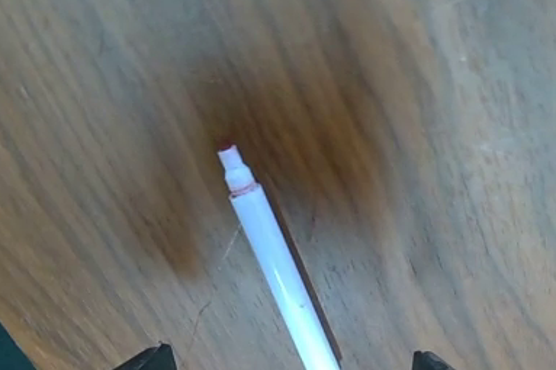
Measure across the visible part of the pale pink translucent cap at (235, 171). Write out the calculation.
Real size ≈ 1.1 cm
Edge pixels: (226, 150), (243, 188)
Apparent size = √((243 − 226)² + (188 − 150)²) = 42 px
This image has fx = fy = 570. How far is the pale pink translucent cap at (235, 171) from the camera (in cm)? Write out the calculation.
Distance = focal length × real size / apparent size = 570 × 1.1 / 42 = 14.9 cm
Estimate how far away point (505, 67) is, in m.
0.139
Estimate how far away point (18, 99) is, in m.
0.145
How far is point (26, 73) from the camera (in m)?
0.142
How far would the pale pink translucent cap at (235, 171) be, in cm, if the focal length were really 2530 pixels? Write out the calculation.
Distance = focal length × real size / apparent size = 2530 × 1.1 / 42 = 66.3 cm
